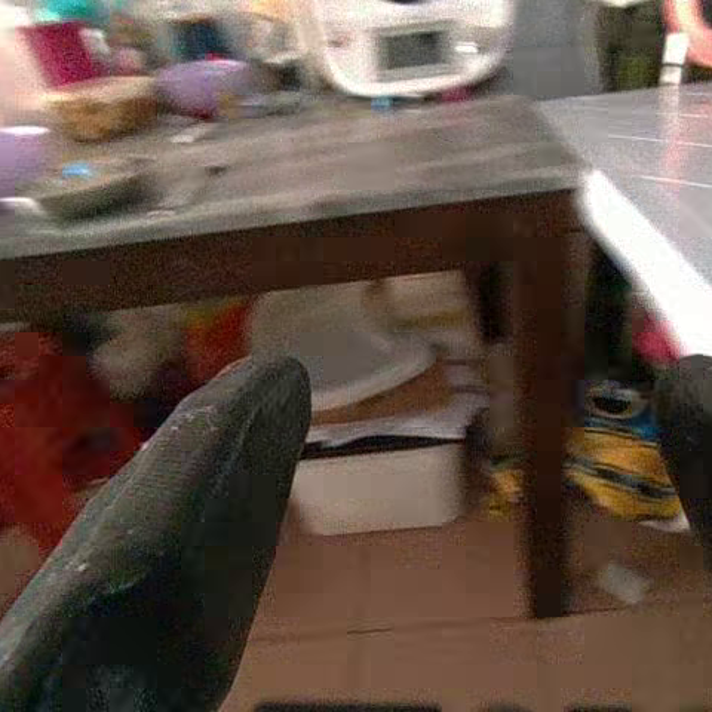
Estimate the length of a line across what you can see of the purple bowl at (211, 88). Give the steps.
True size ~ 13.4 cm
Opposite edges: (159, 88), (252, 88)
Size in the image = 252 - 159 = 93 px
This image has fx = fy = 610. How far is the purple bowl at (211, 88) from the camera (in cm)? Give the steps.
Distance from the camera = focal length * true size / size in the image = 610 * 13.4 / 93 = 87.9 cm
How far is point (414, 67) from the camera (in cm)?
80.6
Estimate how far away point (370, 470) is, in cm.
94.1
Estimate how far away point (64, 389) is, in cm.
86.1
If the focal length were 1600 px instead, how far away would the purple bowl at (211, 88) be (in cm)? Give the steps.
Distance from the camera = focal length * true size / size in the image = 1600 * 13.4 / 93 = 230.5 cm
